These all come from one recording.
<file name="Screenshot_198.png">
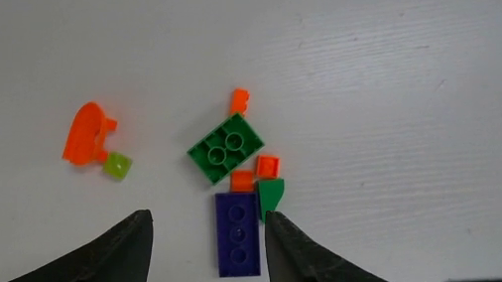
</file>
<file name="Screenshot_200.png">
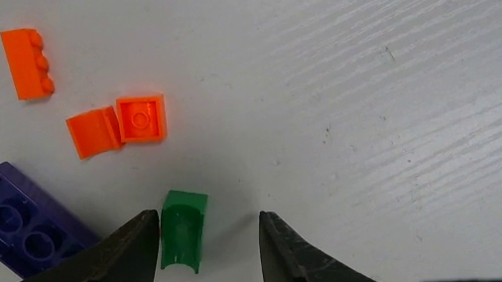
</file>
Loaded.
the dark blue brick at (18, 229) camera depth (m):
0.150
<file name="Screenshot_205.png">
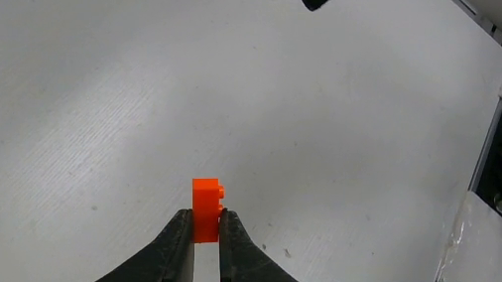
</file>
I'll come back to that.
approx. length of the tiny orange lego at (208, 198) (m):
0.024
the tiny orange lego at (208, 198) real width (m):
0.011
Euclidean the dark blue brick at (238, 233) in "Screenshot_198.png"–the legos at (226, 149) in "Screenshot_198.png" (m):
0.065
